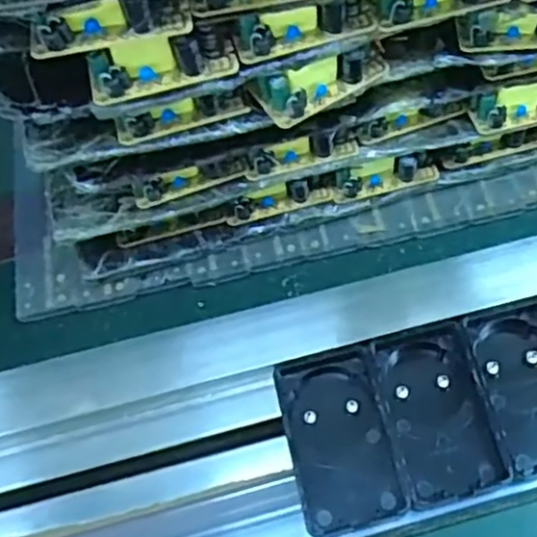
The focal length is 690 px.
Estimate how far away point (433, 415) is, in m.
0.291
